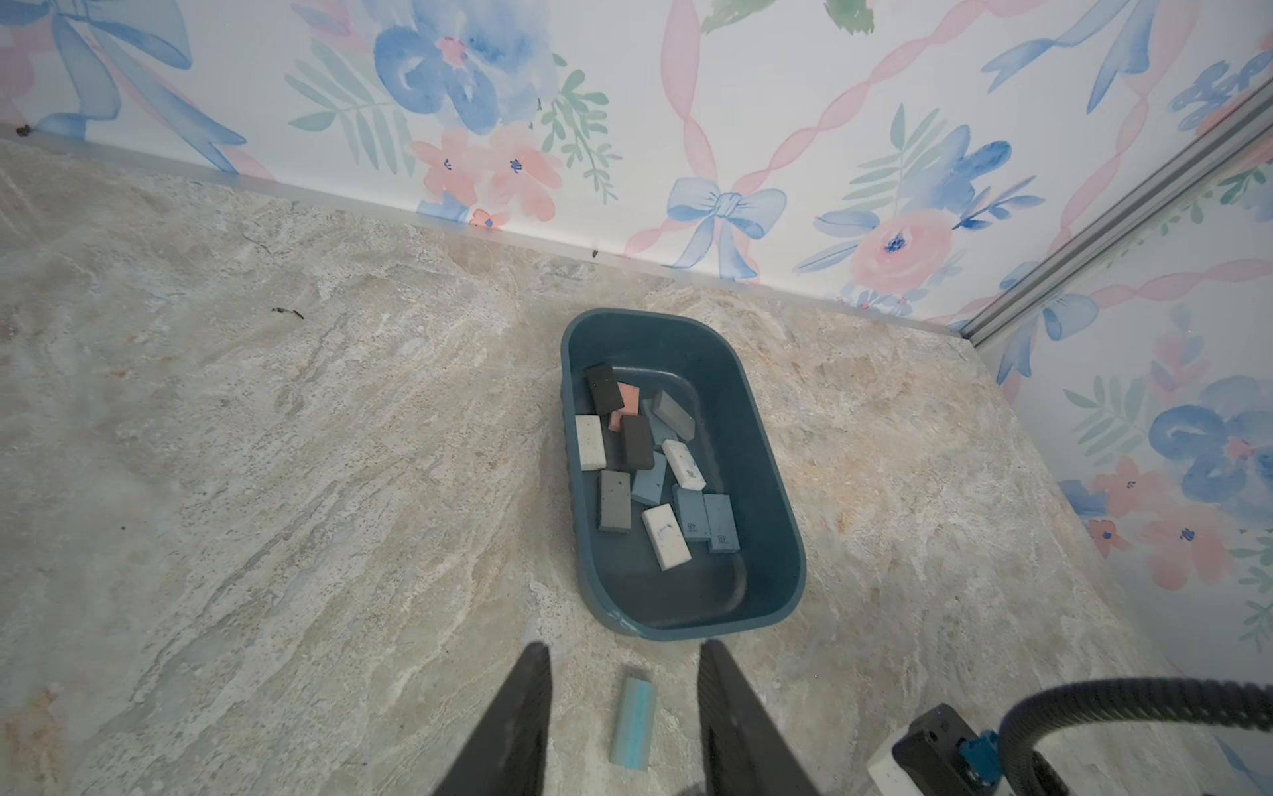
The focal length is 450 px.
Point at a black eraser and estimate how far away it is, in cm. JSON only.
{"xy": [603, 388], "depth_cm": 39.7}
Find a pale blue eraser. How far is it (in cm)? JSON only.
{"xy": [634, 728], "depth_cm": 27.4}
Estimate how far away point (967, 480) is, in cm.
52.3
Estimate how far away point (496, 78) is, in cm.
39.7
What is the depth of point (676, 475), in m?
0.372
